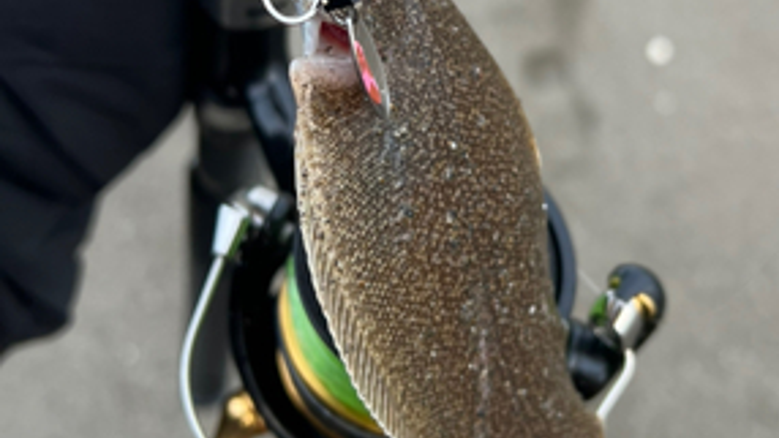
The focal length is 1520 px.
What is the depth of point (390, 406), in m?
0.247
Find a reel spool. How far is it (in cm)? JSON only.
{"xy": [320, 374], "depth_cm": 27.6}
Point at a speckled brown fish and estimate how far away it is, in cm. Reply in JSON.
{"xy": [445, 257], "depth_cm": 24.9}
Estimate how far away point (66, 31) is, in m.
0.303
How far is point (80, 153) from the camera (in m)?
0.316
